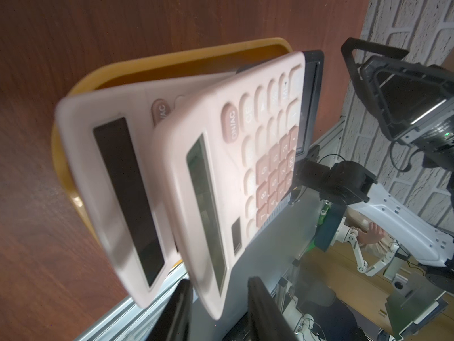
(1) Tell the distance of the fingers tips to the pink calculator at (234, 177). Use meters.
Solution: About 0.050 meters from the pink calculator at (234, 177).
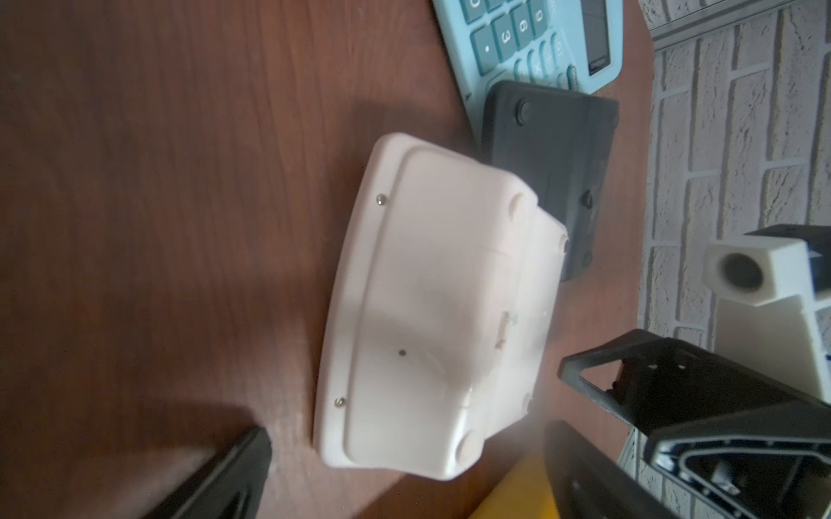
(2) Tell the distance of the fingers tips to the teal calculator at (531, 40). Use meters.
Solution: About 0.195 meters from the teal calculator at (531, 40).
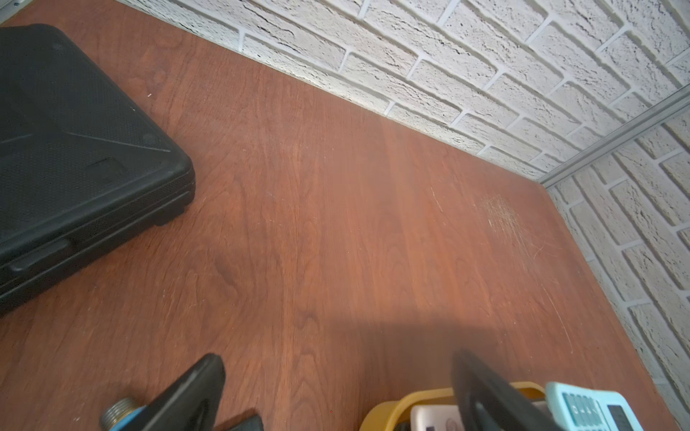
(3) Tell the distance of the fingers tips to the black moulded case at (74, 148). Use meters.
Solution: About 0.241 meters from the black moulded case at (74, 148).
